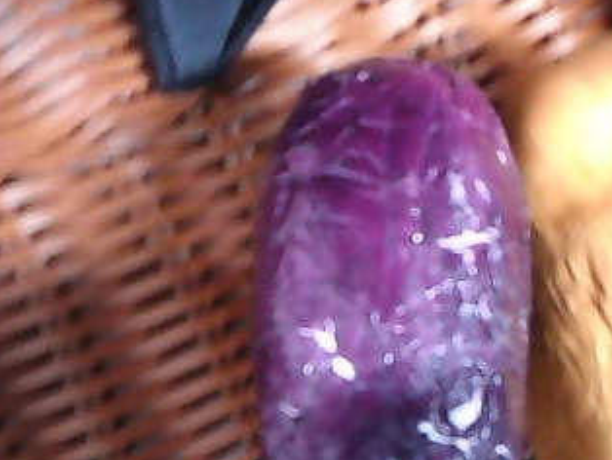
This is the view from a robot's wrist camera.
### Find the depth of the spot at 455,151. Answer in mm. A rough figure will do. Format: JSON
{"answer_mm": 93}

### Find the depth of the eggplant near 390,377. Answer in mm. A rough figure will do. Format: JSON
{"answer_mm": 89}

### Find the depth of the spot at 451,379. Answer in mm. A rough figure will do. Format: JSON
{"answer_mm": 90}

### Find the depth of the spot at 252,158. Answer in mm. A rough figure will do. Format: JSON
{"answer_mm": 181}

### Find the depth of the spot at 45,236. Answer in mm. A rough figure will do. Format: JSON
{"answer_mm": 178}

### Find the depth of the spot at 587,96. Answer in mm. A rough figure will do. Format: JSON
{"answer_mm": 143}

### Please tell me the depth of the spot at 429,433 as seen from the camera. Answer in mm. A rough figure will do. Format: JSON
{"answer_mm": 90}

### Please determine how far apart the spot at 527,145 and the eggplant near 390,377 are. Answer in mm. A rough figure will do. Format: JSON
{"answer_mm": 67}

